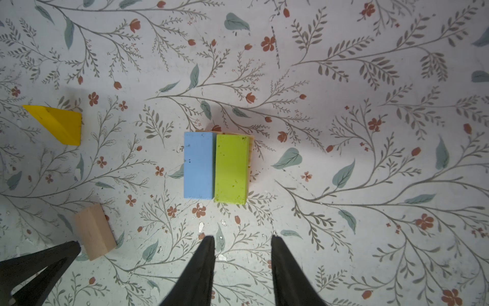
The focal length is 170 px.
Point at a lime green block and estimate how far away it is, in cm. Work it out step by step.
Location: (231, 144)
Edge pixels: (230, 203), (233, 135)
Apparent size = √((233 − 230)² + (203 − 135)²) = 68 px
True size ≈ 5.9 cm
Depth = focal length × true size ÷ apparent size = 170 × 5.9 ÷ 68 = 14.8 cm
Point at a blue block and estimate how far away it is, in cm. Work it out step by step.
Location: (199, 141)
Edge pixels: (199, 198), (200, 132)
Apparent size = √((200 − 199)² + (198 − 132)²) = 66 px
True size ≈ 5.9 cm
Depth = focal length × true size ÷ apparent size = 170 × 5.9 ÷ 66 = 15.2 cm
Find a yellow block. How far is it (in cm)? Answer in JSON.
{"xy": [62, 122], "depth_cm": 20.9}
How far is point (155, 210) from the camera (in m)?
0.218
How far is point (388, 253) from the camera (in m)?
0.181
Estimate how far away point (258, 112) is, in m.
0.198
